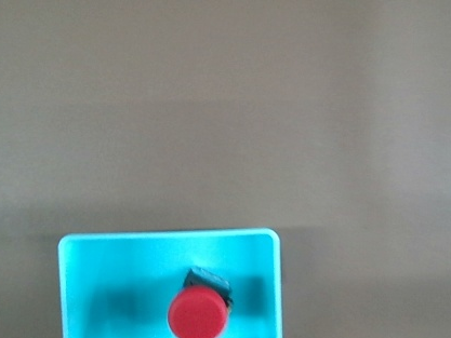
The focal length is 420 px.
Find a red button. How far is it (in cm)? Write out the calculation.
Pixel: (198, 312)
Opposite edges: (178, 337), (217, 293)
Apparent size = sqrt((217 - 178)^2 + (337 - 293)^2) = 59 px
True size ≈ 3.7 cm
Distance = focal length * true size / apparent size = 420 * 3.7 / 59 = 26.3 cm
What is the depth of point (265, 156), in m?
0.342
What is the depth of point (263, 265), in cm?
33.7
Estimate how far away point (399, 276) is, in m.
0.350
